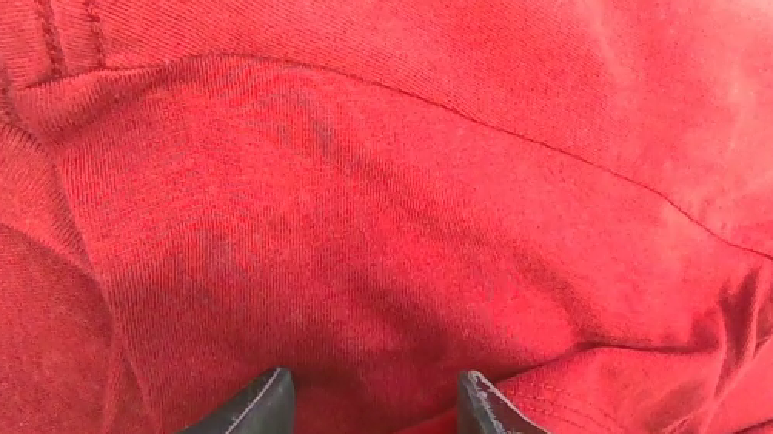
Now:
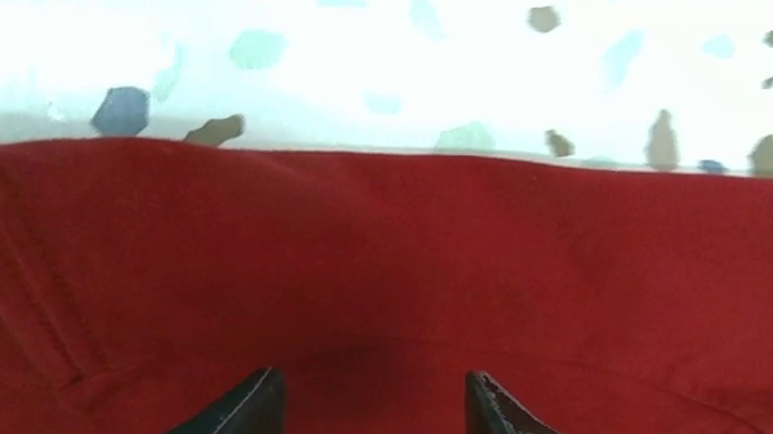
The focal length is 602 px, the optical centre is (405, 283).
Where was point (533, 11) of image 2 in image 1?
out of view
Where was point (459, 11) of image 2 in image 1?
out of view
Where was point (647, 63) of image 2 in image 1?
out of view
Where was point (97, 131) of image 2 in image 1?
out of view
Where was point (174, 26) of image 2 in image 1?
out of view
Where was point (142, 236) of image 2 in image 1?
out of view
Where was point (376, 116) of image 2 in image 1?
out of view
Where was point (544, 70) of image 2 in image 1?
out of view
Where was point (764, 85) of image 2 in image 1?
out of view
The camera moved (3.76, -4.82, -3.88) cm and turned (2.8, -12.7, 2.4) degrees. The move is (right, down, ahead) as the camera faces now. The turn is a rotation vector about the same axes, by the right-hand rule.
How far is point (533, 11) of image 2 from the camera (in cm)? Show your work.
In image 1: out of view, so can't triangulate
Depth ≈ 16.8 cm
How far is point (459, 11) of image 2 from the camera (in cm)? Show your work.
In image 1: out of view, so can't triangulate
Depth ≈ 16.3 cm
